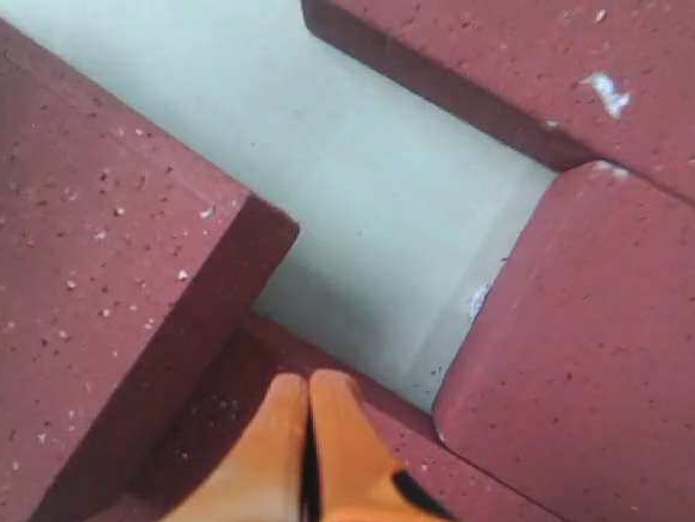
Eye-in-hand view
Sideways adjustment for the small white chip (cm)?
right 10.3
Going 20 cm along the direction the fingers point: short of the small white chip still?
No
In the wrist camera image, does the gripper need to move up or down to point straight at the small white chip?
up
